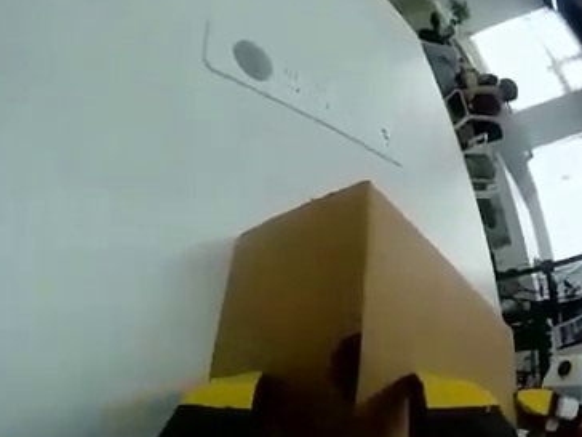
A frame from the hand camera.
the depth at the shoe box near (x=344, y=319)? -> Close to 10.5 cm.
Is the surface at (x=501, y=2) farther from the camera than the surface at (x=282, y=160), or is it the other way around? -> The surface at (x=501, y=2) is further.
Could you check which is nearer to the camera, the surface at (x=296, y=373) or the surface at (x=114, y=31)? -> The surface at (x=296, y=373) is closer to the camera.
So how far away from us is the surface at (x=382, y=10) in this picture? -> About 69.3 cm from the camera.
